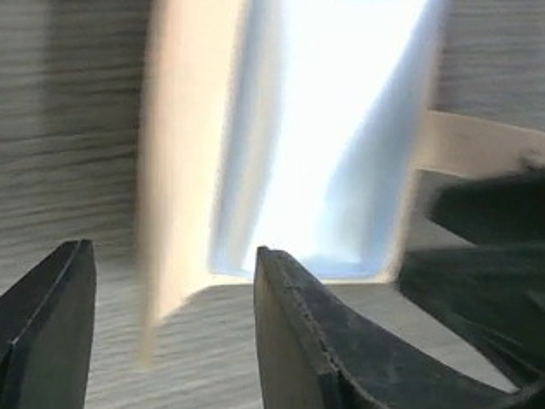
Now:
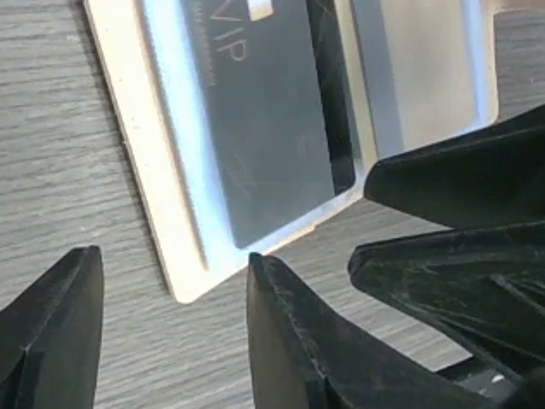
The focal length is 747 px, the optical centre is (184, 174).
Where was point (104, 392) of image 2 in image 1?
[98, 408]
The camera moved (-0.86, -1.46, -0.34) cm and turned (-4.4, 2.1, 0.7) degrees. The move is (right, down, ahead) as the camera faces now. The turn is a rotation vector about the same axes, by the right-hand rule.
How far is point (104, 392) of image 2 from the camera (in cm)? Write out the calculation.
Same point in image 1: (98, 408)
Lens distortion: small
With the camera's turn undone = (98, 408) rotated by (4.4, -2.1, -0.7) degrees = (75, 348)
Disparity in y = 348 - 392 = -44 px
Pixels from centre = 348 - 174 = 174 px
Depth = (focal length * move down - pixels from centre * move ahead) / disparity = (747 * (-1.46) - 174 * (-0.34)) / (-44) = (-1090.62 - (-59.16)) / (-44) = -1031.46 / (-44) = 23.4 cm
